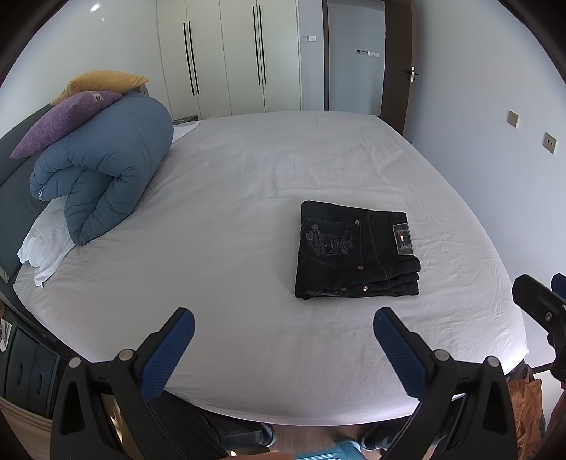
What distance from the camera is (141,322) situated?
1.229 ft

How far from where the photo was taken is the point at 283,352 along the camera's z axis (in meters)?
0.34

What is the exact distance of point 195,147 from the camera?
3.349ft

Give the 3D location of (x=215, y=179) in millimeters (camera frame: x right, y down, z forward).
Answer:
(-237, -229, 737)

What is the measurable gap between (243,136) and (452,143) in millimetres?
1826

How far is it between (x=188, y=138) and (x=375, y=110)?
298.9cm

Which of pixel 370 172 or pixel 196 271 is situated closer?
pixel 196 271

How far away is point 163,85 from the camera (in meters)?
2.01

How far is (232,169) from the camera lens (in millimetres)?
786

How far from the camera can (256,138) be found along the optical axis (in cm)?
102.8

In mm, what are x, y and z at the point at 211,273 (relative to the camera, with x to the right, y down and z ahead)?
(-156, 65, 460)

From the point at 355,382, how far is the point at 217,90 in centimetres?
297.8

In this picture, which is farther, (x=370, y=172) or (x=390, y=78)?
(x=390, y=78)

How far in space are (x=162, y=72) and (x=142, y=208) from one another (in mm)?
2636

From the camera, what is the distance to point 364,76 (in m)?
2.41

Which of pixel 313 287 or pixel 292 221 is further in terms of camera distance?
pixel 292 221

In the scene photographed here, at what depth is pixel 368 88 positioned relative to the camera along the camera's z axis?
255.0 centimetres

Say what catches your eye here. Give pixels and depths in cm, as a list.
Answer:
- rolled blue duvet (102, 170): 51.3 cm
- white bed sheet (247, 198): 64.2 cm
